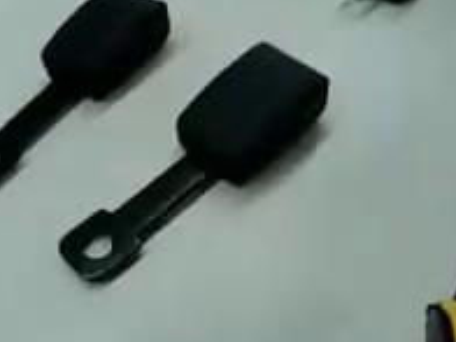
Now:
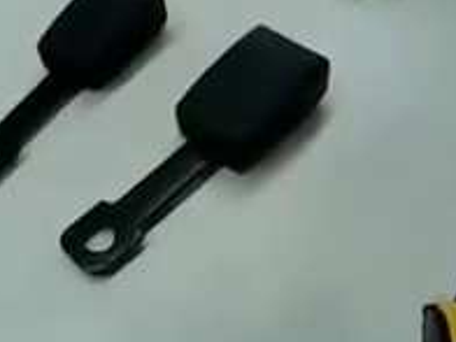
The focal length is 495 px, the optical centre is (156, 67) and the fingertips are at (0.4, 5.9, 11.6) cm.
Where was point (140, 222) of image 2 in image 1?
[139, 230]
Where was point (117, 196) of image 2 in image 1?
[116, 205]
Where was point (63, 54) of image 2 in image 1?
[67, 63]
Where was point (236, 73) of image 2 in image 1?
[236, 88]
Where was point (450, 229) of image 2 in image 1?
[443, 246]
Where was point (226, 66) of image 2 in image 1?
[227, 81]
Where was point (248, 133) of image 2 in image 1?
[247, 147]
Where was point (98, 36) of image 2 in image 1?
[102, 46]
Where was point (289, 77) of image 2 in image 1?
[289, 94]
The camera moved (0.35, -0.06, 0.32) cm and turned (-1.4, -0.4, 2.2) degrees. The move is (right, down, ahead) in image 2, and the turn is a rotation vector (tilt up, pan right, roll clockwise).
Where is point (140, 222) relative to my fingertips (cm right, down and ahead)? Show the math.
In image 1: (139, 230)
Lens distortion: small
Without the rotation = (139, 230) rotated by (1.4, 0.4, -2.2) degrees = (149, 217)
Disparity in x = 149 − 140 = 9 px, too small to triangulate
Depth ≈ 21.9 cm
Right of the camera ≈ -0.7 cm
Down from the camera ≈ 7.1 cm
Offset = (right, down, depth) − fingertips = (-0.7, 7.1, 21.9) − (0.4, 5.9, 11.6) = (-1.1, 1.2, 10.3) cm
Between the fingers? no
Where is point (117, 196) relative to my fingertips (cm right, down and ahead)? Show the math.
In image 1: (116, 205)
Lens distortion: small
Without the rotation = (116, 205) rotated by (1.4, 0.4, -2.2) degrees = (125, 193)
Disparity in x = 125 − 117 = 8 px, too small to triangulate
Depth ≈ 23.7 cm
Right of the camera = (x − centre x) × depth ÷ focal length = (117 − 156) × 23.7 ÷ 495 = -1.9 cm
Down from the camera = (y − centre y) × depth ÷ focal length = (196 − 67) × 23.7 ÷ 495 = 6.2 cm
Offset = (right, down, depth) − fingertips = (-1.9, 6.2, 23.7) − (0.4, 5.9, 11.6) = (-2.3, 0.3, 12.1) cm
Between the fingers? no
